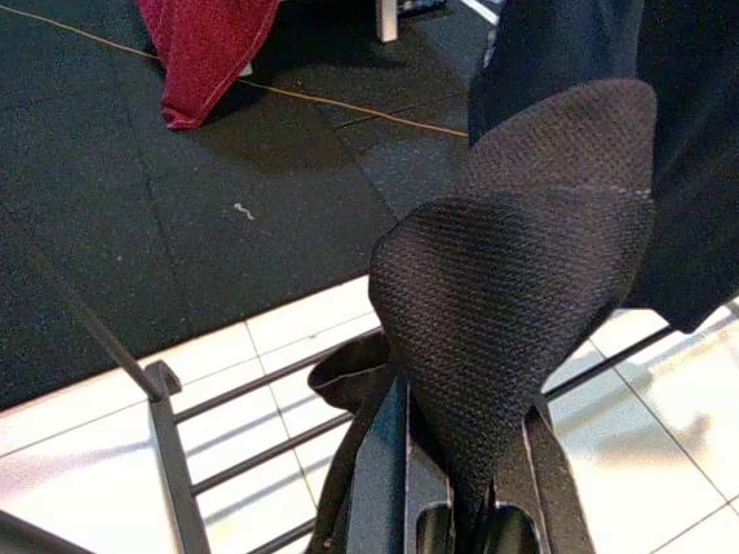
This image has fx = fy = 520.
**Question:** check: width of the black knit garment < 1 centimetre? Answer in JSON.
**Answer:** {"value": false}

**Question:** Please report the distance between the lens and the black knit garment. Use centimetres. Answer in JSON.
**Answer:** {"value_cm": 6.9}

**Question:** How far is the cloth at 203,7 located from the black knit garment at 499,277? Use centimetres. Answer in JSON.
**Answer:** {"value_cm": 126.8}

